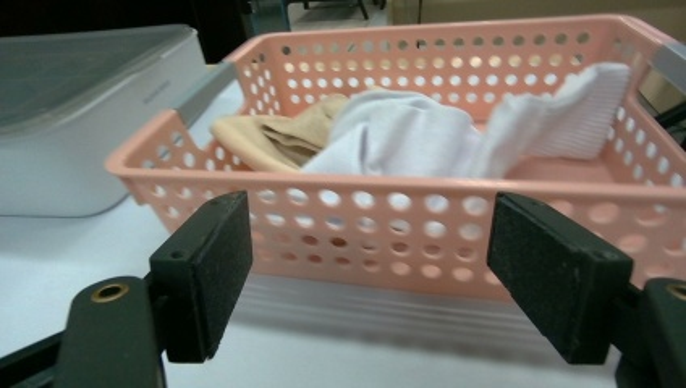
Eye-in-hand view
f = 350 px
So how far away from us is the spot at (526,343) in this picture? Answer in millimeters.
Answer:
About 164 mm.
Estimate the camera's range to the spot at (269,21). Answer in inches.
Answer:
About 67.8 in.
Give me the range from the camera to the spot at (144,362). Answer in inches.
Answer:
About 1.9 in.
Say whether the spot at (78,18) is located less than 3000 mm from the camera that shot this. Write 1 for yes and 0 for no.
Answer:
1
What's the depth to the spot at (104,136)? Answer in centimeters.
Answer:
About 26.1 cm.
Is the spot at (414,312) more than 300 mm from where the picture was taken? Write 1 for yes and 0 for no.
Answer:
0
